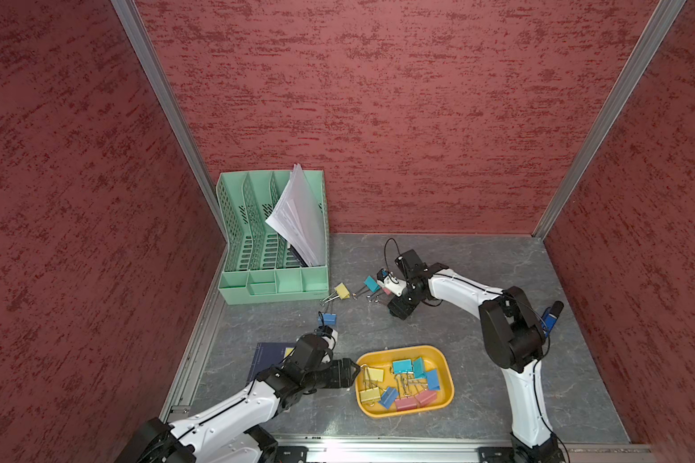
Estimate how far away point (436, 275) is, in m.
0.744
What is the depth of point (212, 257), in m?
1.156
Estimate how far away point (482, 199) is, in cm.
114.9
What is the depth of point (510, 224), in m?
1.237
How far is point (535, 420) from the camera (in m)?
0.629
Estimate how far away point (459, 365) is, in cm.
91.5
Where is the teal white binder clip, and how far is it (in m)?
(399, 367), 0.891 m
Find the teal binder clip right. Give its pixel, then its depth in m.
(419, 364), 0.886 m
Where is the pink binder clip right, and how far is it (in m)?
(426, 398), 0.831 m
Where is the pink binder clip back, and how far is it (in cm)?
(409, 403), 84.5 cm
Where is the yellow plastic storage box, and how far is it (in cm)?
(403, 381), 87.8 cm
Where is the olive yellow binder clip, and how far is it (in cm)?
(373, 374), 86.7 cm
